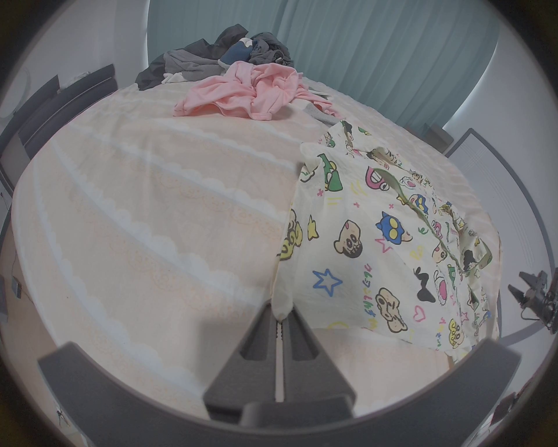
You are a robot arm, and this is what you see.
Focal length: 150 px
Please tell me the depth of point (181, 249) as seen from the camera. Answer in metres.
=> Its depth is about 0.105 metres.
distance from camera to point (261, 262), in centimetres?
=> It's 11.7 centimetres away.
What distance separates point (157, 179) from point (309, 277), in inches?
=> Just about 6.9 inches.
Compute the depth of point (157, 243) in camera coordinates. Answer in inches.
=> Maybe 4.0 inches.
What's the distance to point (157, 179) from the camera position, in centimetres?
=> I'd say 12.9 centimetres.
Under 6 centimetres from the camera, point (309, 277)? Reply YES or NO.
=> NO
